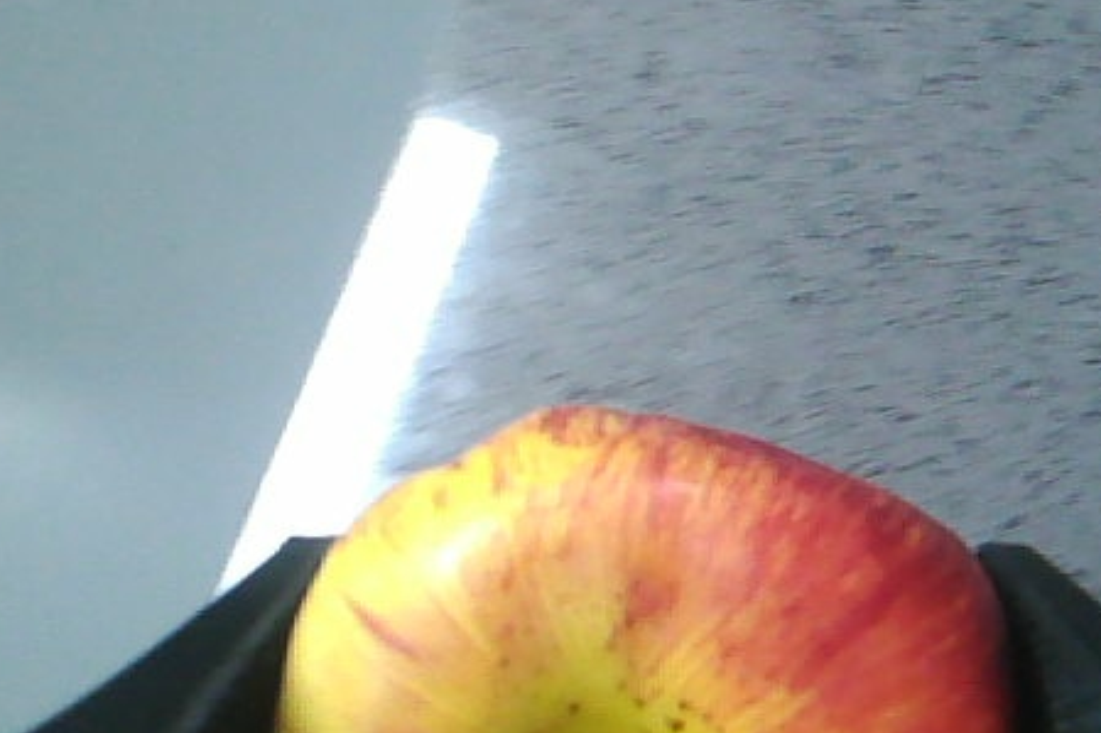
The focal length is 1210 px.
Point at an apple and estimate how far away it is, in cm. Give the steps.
Location: (643, 682)
Opposite edges: (285, 680), (1006, 680)
Span in the image = 1006 - 285 = 721 px
Real span ≈ 5.7 cm
Depth = focal length × real span / span in the image = 1210 × 5.7 / 721 = 9.6 cm
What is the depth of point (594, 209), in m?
0.282
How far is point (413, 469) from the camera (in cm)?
26.8
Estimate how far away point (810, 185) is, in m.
0.276
